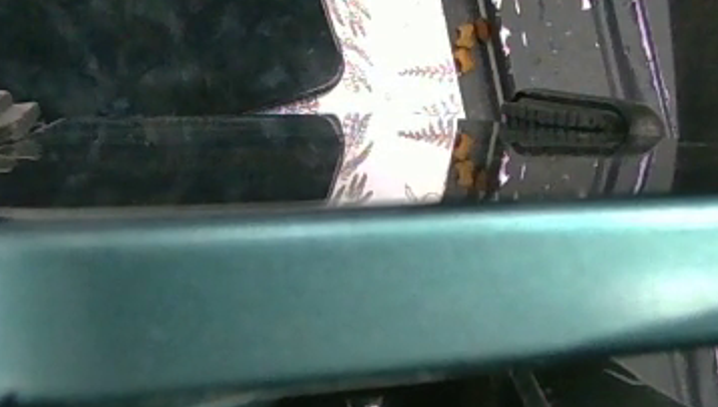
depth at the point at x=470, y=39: 13.5in.
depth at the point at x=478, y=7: 13.6in.
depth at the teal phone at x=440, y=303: 2.0in.
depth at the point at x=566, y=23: 13.5in.
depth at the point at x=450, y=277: 2.0in.
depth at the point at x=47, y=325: 1.9in.
